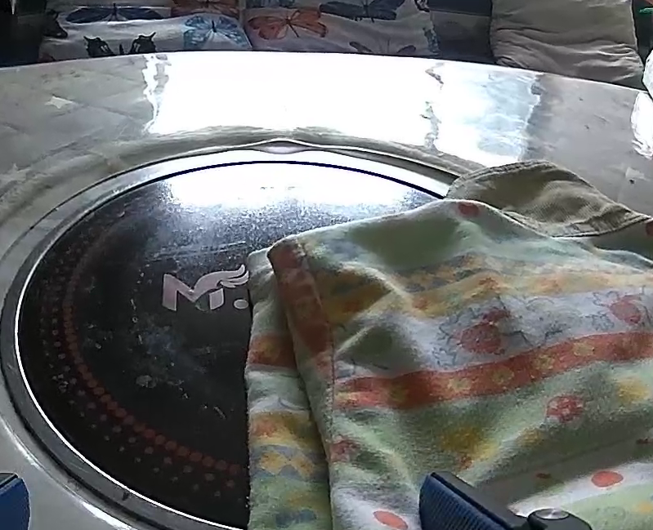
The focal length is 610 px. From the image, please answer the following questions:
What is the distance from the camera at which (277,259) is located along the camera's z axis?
220mm

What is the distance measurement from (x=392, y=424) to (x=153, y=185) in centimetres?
19.0

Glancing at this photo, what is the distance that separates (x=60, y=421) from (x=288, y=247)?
101 millimetres

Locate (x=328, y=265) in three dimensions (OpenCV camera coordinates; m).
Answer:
(0.001, 0.000, 0.213)

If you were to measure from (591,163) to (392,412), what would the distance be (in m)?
0.30

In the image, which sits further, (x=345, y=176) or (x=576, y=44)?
(x=576, y=44)

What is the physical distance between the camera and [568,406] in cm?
17.6

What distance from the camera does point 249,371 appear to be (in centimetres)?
19.3

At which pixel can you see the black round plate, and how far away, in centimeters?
[131, 345], 20.5 centimeters

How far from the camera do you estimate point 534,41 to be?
1840 millimetres

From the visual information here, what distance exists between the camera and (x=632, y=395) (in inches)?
7.03

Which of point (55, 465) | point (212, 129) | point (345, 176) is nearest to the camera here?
point (55, 465)

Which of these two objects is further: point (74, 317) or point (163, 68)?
point (163, 68)

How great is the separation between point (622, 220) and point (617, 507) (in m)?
0.17

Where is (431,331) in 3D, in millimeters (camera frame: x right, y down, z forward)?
(35, 21, 197)

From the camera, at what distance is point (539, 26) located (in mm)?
1869

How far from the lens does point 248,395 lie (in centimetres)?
19.2

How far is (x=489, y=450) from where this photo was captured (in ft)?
0.54
